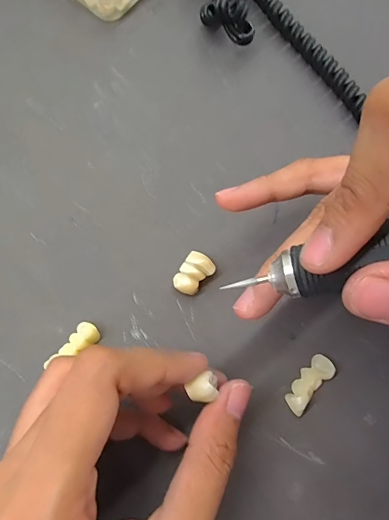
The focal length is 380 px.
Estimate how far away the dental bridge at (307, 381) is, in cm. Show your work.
Edge pixels: (329, 359), (289, 408)
Physical size ~ 2.8 cm
Apparent size = sqrt((329 - 289)**2 + (408 - 359)**2) = 63 px
Distance = focal length * physical size / apparent size = 380 * 2.8 / 63 = 16.9 cm
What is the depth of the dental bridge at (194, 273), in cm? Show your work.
Edge pixels: (207, 255), (180, 292)
Physical size ~ 2.1 cm
Apparent size = sqrt((207 - 180)**2 + (292 - 255)**2) = 46 px
Distance = focal length * physical size / apparent size = 380 * 2.1 / 46 = 17.3 cm
